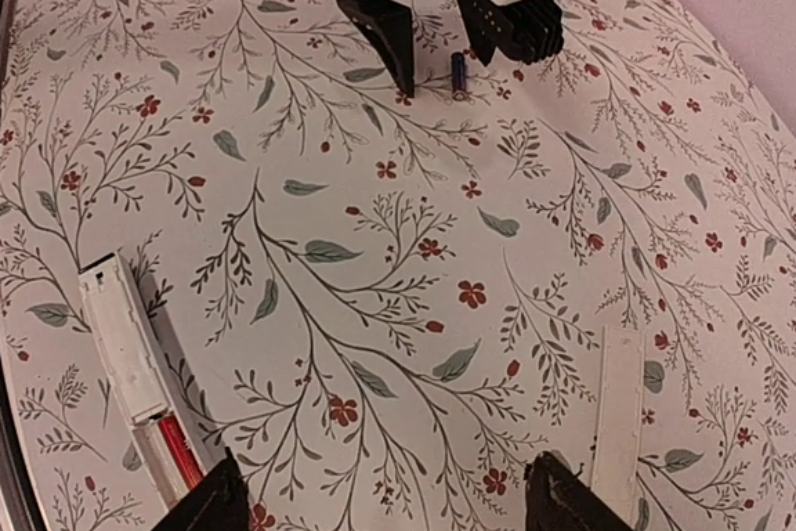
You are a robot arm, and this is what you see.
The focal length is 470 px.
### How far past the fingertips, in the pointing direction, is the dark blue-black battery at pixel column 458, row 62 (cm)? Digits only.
28.7

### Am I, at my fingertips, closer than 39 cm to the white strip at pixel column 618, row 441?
Yes

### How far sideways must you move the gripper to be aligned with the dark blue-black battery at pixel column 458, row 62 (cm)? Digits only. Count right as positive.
+5.7

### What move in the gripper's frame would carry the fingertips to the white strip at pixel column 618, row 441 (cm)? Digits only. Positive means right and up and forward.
+13.5, -11.4, +9.4

